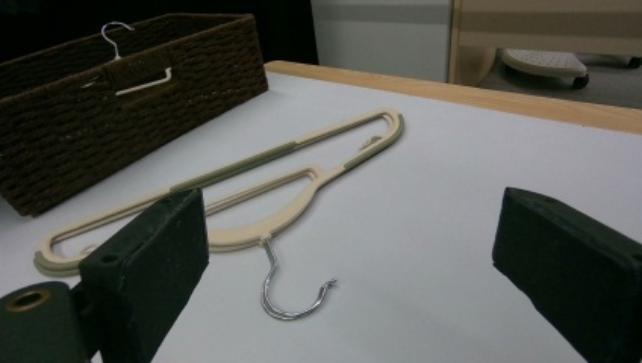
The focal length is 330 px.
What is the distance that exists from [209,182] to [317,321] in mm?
210

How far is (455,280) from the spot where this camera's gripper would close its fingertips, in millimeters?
156

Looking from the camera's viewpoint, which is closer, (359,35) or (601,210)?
(601,210)

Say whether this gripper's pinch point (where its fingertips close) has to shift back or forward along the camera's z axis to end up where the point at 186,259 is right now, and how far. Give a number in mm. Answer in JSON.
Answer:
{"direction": "back", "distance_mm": 31}

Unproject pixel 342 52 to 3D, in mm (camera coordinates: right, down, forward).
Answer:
(119, -684, 1740)

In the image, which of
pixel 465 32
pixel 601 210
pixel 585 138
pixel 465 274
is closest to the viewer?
pixel 465 274

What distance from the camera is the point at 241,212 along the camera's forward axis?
0.322 meters

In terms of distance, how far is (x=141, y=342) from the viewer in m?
0.064

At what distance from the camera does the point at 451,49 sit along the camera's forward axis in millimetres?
1402

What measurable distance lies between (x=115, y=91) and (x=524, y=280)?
44.9 cm

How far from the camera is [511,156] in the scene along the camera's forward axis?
320 mm

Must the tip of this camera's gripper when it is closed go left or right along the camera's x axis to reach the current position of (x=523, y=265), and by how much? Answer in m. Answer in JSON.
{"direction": "right", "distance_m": 0.044}

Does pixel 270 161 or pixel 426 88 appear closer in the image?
pixel 270 161

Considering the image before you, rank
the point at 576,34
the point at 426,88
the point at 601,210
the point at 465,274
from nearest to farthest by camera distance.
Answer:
the point at 465,274 → the point at 601,210 → the point at 426,88 → the point at 576,34

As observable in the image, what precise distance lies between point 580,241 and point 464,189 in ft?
0.783

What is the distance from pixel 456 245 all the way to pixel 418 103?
0.241 metres

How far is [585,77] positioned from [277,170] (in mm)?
1798

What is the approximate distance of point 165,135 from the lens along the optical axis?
45.3cm

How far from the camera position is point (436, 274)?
0.233 metres

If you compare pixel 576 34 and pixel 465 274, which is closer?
pixel 465 274

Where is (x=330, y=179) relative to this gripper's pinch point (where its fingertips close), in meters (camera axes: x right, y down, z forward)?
(0.002, -0.008, 0.223)

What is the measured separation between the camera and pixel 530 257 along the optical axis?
0.272ft

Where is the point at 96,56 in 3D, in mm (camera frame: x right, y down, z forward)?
(-399, -222, 580)

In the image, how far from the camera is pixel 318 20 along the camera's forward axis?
1.722 meters

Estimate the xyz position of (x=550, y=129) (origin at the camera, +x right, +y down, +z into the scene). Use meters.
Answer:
(0.241, -0.054, 0.343)

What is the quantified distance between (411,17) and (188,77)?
1.264m

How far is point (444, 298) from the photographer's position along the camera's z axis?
0.717ft
